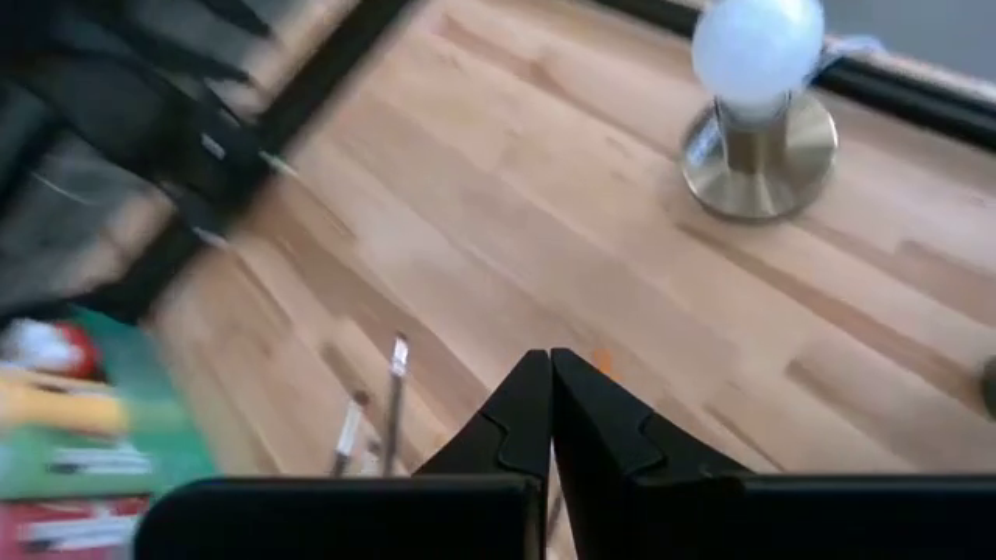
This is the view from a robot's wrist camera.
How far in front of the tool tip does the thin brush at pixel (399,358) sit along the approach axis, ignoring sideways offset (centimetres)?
It's 26.9cm.
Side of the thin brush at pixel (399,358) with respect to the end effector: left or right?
Left.
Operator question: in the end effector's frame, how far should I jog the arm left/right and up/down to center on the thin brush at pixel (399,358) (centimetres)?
Move 10.1cm left and 15.1cm down.
